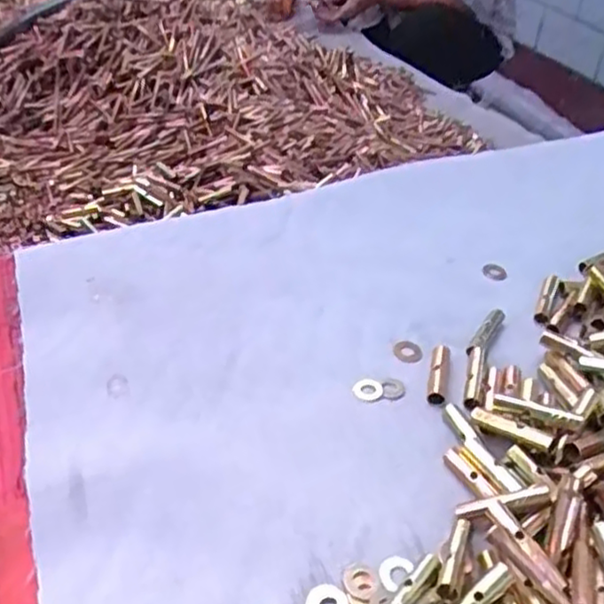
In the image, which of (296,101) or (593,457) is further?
(296,101)

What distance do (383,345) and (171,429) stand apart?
0.14 metres

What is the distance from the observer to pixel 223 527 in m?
0.31

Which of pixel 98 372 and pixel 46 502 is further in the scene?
pixel 98 372

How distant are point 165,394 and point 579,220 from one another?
0.36m

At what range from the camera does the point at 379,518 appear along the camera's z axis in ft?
1.05

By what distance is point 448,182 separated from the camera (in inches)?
22.08

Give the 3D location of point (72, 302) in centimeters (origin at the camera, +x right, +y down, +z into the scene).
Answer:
(-13.8, 0.1, 41.1)

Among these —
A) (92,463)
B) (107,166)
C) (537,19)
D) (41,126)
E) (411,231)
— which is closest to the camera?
(92,463)

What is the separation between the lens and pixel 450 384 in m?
0.38

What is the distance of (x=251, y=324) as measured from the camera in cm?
42.1

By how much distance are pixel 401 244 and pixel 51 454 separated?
0.28 metres

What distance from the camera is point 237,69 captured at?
102.1cm

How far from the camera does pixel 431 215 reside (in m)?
0.53

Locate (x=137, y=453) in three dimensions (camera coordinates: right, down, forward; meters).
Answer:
(-0.080, 0.073, 0.332)

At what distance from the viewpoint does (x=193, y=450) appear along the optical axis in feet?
1.11

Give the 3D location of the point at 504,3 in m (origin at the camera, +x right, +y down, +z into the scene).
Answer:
(0.545, -0.803, 1.828)

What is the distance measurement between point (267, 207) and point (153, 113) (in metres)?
0.56

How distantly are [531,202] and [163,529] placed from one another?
39.8cm

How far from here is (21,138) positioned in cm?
98.9

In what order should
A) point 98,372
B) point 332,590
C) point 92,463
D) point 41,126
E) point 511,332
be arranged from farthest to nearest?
1. point 41,126
2. point 511,332
3. point 98,372
4. point 92,463
5. point 332,590

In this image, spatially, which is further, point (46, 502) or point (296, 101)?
point (296, 101)

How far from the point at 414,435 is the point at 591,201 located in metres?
0.31
